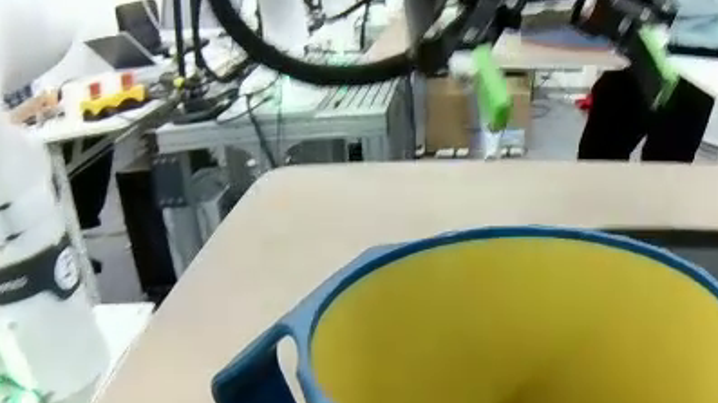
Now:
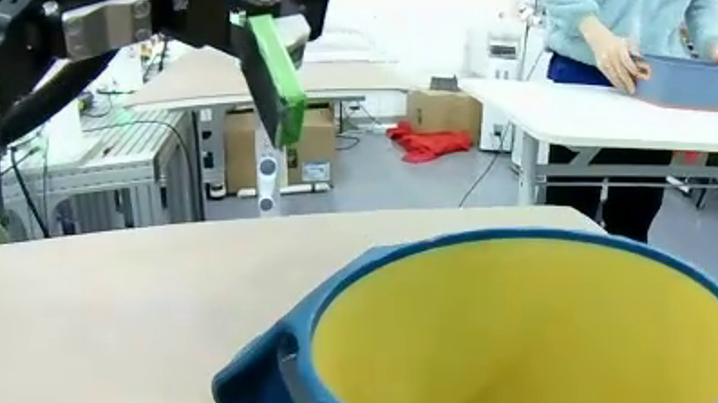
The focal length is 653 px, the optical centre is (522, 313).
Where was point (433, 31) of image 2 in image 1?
hidden
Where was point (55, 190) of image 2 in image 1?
[287, 135]
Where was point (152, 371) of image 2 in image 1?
hidden
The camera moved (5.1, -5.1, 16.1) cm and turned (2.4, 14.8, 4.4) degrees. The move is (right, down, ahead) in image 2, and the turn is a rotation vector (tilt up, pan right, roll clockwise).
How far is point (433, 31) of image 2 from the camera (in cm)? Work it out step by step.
Match in image 1: hidden, so can't triangulate
Estimated depth ≈ 380.7 cm
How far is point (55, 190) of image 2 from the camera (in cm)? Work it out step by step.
Match in image 1: (287, 135)
Lens distortion: too large to triangulate
Estimated depth ≈ 115.3 cm
